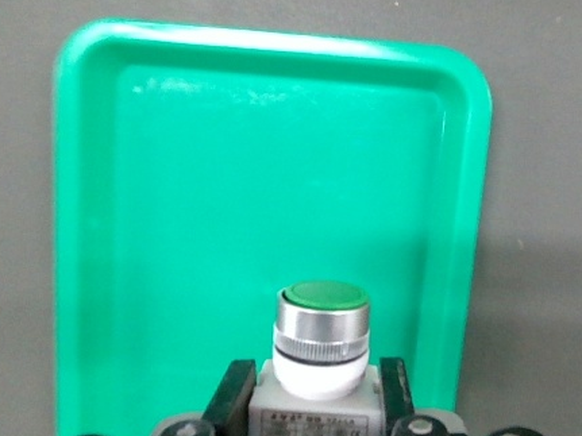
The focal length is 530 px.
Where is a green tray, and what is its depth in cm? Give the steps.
Pixel: (236, 166)
Edges: (57, 235), (475, 235)
Size in pixels = 475 - 57 = 418 px
Real size ~ 26.2 cm
Distance from the camera = focal length * real size / size in pixels = 530 * 26.2 / 418 = 33.2 cm
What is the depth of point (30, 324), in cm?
37.0
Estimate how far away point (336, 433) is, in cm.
13.4
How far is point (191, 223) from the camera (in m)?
0.353
